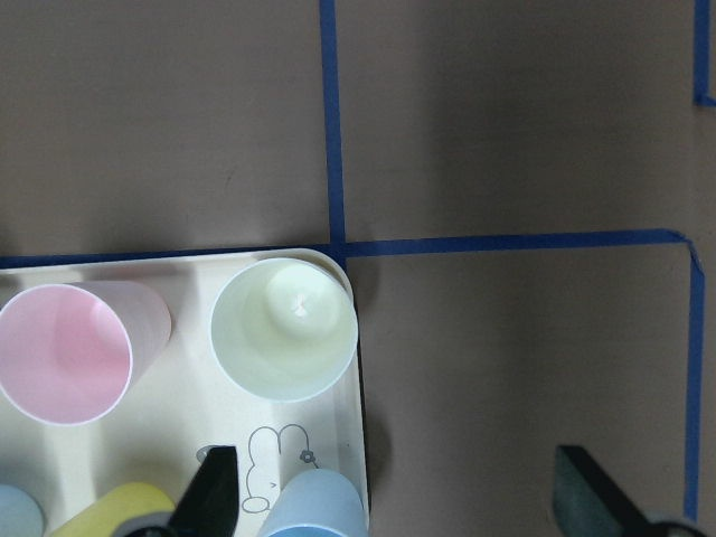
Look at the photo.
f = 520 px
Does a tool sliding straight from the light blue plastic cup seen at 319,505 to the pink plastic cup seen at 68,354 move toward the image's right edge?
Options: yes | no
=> no
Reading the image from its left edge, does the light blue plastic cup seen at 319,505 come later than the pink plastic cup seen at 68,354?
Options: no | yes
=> yes
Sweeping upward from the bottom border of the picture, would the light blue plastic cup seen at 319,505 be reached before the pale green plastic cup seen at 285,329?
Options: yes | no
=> yes
